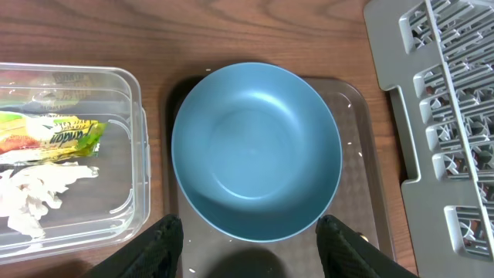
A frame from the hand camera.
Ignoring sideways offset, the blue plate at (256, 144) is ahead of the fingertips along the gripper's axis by 22.2 cm.
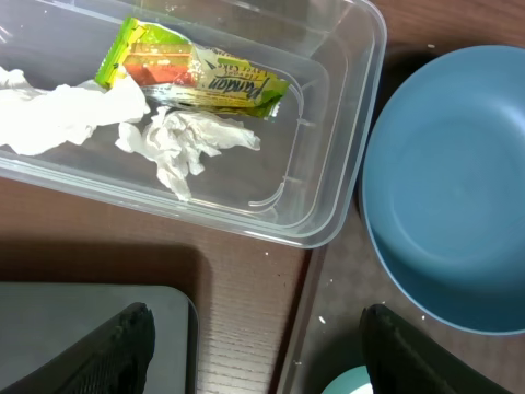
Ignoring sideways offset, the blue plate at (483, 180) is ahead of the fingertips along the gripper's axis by 20.3 cm.
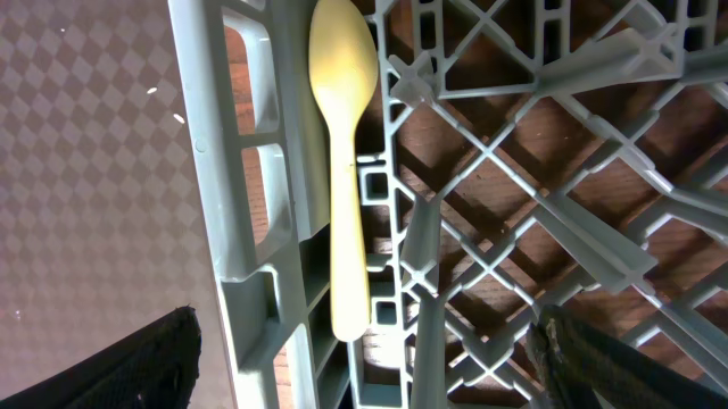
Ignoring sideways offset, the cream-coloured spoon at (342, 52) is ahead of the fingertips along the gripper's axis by 8.7 cm.
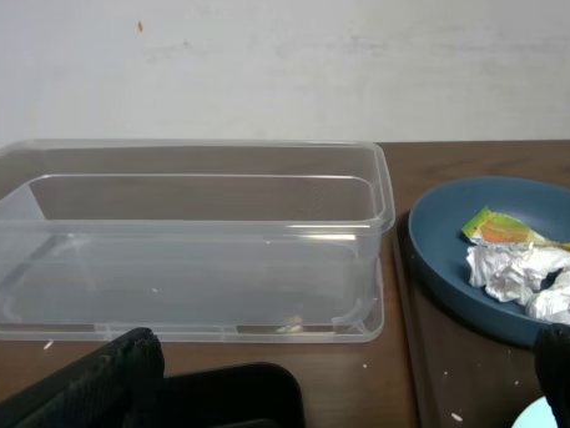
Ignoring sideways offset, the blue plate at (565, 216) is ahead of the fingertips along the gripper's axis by 27.8 cm.
